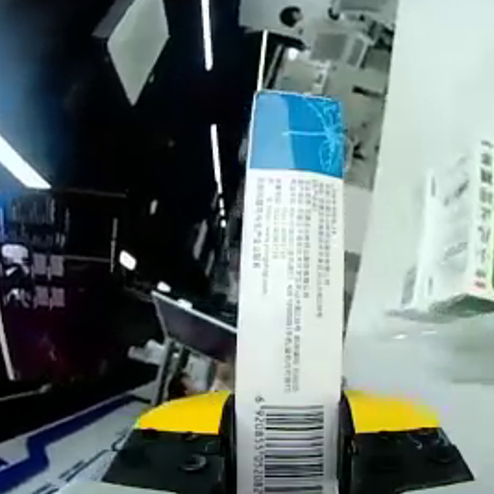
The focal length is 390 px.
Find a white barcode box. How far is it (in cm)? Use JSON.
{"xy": [291, 259], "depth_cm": 11.3}
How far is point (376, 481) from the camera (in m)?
0.066
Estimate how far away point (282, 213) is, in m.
0.117
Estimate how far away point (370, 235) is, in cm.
69.6
